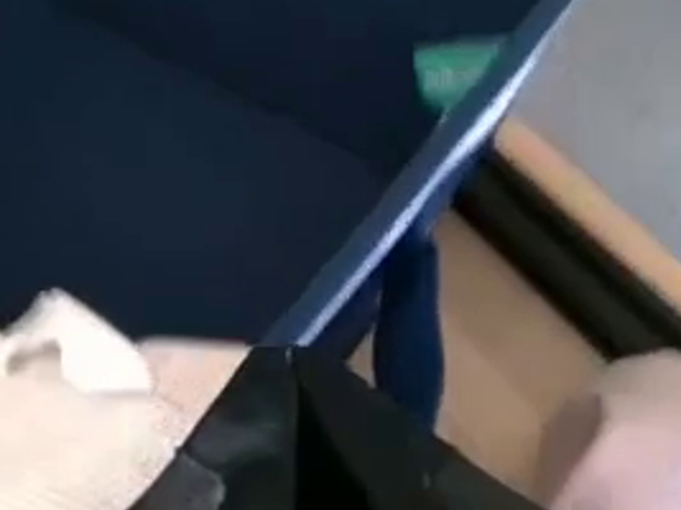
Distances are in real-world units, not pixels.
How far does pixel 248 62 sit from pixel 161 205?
0.210 feet

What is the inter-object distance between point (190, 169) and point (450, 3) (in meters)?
0.11

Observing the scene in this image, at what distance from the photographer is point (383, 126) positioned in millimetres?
293

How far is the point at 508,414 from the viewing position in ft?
0.88

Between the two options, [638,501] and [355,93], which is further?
[355,93]

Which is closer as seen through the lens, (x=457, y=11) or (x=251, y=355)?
(x=251, y=355)

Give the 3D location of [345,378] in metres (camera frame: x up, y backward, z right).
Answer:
(-0.014, -0.094, 0.000)

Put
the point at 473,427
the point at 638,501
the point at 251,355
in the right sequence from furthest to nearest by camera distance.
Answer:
the point at 473,427 > the point at 638,501 > the point at 251,355

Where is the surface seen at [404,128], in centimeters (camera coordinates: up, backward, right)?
(4.3, -28.8, 2.0)

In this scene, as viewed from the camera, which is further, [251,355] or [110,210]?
[110,210]

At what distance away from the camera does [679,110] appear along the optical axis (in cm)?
126.2

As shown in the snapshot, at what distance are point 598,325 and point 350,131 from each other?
0.347ft

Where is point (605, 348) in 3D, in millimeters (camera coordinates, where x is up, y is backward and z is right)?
(-30, -280, 83)

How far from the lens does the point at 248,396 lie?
8.6 cm

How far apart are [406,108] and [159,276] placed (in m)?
0.10

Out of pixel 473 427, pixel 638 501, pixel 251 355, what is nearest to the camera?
pixel 251 355

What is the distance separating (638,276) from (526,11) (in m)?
0.10

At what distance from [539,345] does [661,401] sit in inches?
2.23

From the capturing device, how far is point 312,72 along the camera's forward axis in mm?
298

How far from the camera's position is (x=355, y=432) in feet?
0.26

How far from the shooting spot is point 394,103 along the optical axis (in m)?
0.28

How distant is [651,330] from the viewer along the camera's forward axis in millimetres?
277

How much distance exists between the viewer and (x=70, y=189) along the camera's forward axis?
0.30 m
